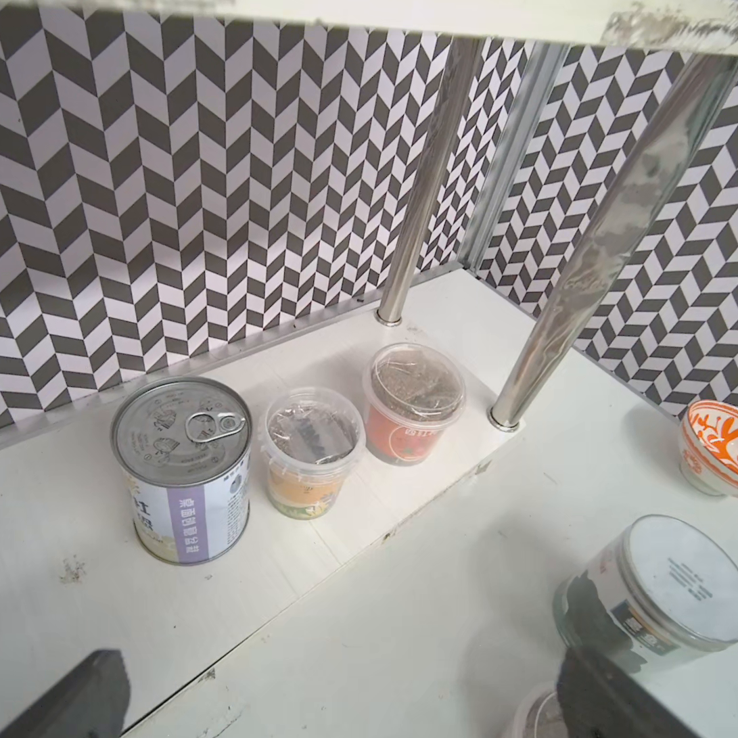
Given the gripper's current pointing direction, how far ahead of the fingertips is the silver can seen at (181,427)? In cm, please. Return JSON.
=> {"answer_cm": 15.5}
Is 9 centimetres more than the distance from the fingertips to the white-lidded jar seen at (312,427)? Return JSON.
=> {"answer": false}
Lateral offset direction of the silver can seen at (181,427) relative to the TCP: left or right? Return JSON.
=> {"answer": "left"}
